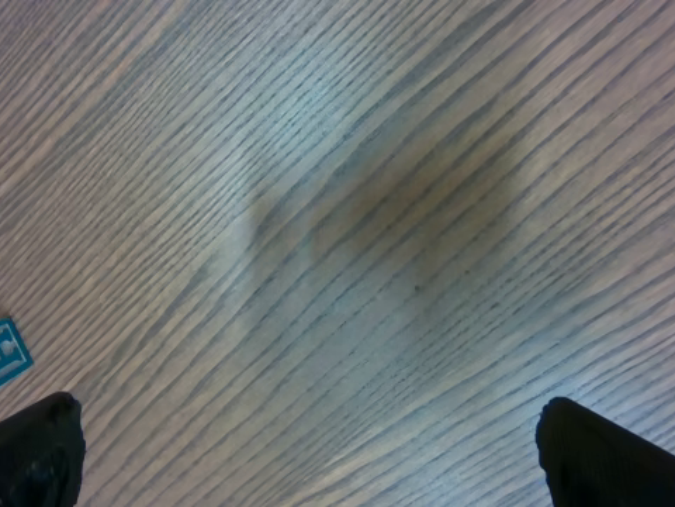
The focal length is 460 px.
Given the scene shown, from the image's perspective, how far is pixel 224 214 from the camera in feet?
0.708

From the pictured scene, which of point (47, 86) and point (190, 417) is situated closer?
point (47, 86)

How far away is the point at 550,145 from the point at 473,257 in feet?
0.188

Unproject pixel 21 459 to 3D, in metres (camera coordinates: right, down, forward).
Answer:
(-0.052, 0.034, 0.072)

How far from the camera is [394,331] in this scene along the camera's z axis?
22.1 centimetres

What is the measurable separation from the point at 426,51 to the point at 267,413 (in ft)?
0.621

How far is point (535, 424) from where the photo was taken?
22.6 centimetres

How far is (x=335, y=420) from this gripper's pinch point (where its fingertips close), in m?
0.149

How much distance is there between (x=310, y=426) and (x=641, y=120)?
0.207 meters

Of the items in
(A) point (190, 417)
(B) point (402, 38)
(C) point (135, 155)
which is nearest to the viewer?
(B) point (402, 38)

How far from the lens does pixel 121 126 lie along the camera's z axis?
21.1 cm

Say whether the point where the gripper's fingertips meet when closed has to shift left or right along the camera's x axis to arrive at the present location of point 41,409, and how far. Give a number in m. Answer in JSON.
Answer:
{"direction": "left", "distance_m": 0.049}

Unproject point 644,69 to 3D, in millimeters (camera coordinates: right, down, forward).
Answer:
(125, -75, 188)

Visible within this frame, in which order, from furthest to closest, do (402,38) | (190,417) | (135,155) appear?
(190,417), (135,155), (402,38)

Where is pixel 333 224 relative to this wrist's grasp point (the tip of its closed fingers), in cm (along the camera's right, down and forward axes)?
(0.2, -4.8, 11.8)

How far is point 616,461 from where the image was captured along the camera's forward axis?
74 millimetres

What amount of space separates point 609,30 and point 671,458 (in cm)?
17.8

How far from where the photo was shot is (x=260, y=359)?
0.756 ft

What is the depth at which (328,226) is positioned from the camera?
0.213 metres

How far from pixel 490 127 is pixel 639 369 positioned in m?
0.132

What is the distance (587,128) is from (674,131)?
1.36 inches

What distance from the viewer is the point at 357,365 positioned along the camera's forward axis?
0.744 feet

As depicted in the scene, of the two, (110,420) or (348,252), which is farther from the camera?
(110,420)

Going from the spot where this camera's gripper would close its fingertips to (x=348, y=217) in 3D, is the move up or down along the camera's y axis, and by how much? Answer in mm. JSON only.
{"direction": "up", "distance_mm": 51}

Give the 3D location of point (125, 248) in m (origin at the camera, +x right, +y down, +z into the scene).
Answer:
(-0.106, -0.002, 0.224)

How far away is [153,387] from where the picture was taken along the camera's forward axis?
23.9 cm
